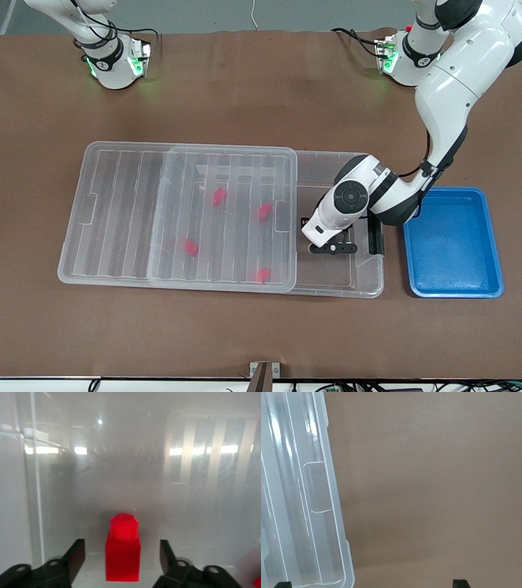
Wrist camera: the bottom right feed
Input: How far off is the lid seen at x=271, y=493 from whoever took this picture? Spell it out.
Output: fifty-eight centimetres
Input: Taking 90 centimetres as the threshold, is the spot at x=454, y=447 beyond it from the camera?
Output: no
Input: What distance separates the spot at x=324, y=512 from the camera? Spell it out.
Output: fifty-eight centimetres
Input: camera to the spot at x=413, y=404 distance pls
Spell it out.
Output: fifty-nine centimetres
